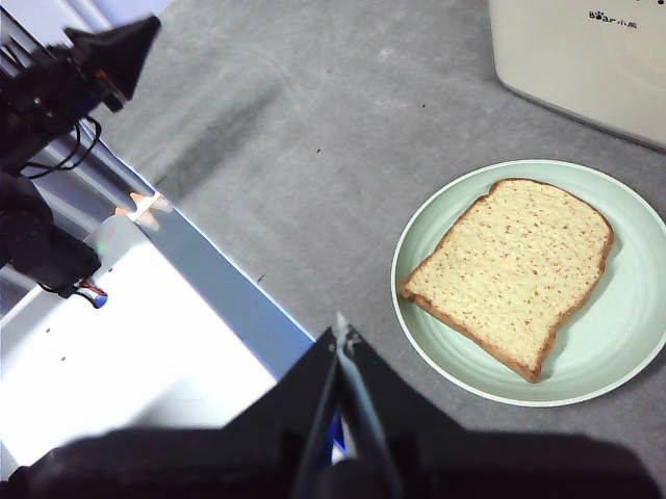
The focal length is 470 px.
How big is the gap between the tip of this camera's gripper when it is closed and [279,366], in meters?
0.289

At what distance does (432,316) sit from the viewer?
372 mm

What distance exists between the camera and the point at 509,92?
1.505ft

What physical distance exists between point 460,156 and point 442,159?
16 millimetres

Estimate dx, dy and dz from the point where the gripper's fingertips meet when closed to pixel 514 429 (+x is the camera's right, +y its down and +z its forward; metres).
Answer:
(0.119, 0.100, 0.191)

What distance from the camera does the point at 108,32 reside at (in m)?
0.388

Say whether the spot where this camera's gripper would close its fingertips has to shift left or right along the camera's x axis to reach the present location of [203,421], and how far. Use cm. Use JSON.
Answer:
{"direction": "left", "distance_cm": 11.9}

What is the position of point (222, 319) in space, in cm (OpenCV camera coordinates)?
(-11.4, 6.9, 44.8)

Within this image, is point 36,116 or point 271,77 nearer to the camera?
point 36,116

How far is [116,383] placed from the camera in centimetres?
45.4

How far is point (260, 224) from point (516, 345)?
0.914 feet

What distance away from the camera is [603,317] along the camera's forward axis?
336 millimetres

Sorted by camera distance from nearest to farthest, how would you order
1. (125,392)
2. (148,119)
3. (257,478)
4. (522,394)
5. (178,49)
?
(257,478)
(522,394)
(125,392)
(148,119)
(178,49)

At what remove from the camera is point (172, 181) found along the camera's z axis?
1.872 feet

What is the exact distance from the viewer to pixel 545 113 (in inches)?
17.07

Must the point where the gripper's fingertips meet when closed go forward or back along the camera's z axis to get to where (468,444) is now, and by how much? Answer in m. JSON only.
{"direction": "back", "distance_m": 0.077}

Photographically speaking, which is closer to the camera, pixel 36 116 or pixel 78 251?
pixel 36 116

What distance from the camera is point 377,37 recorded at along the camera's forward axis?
566mm

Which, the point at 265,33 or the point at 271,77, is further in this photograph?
the point at 265,33

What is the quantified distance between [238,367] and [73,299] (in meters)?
0.237

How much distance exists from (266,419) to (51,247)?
0.478m

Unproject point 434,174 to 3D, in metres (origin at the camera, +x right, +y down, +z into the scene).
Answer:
(0.088, -0.070, 0.444)

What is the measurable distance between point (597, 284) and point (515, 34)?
8.15 inches

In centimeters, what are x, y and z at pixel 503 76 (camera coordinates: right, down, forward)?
(14.9, -15.9, 43.5)

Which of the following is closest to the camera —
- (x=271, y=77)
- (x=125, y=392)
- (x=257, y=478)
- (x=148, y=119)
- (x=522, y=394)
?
(x=257, y=478)

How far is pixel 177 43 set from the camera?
2.365 feet

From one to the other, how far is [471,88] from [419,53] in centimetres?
8.8
